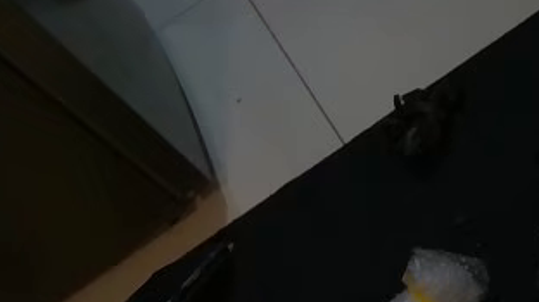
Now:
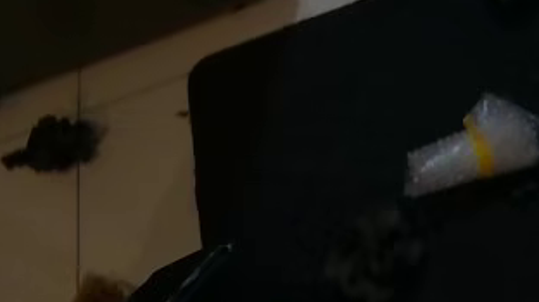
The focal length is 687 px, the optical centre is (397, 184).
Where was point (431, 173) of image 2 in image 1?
out of view
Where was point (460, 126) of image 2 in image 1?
[400, 287]
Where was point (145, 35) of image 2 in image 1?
[90, 273]
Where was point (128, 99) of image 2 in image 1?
out of view
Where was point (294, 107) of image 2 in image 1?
out of view
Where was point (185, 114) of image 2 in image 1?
out of view
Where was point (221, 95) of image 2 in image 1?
out of view
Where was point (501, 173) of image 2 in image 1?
out of view
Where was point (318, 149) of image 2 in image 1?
out of view
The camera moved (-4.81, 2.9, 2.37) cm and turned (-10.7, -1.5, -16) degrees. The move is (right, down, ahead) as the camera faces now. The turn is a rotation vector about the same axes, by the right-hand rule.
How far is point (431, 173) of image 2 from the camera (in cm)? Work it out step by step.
In image 1: out of view, so can't triangulate
Estimated depth ≈ 60.0 cm
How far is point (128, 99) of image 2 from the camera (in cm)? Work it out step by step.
In image 1: out of view, so can't triangulate
Estimated depth ≈ 81.4 cm
